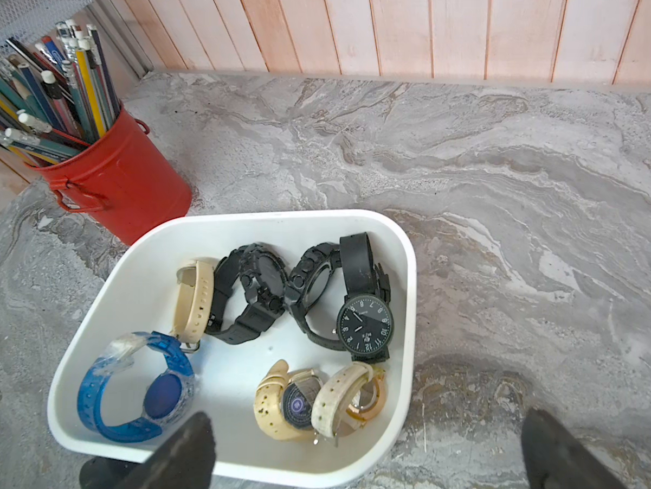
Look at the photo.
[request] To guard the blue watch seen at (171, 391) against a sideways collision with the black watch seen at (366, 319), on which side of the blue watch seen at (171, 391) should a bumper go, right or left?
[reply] right
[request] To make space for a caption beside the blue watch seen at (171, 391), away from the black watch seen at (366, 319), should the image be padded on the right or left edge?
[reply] left
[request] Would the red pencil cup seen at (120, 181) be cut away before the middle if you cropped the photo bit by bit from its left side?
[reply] yes
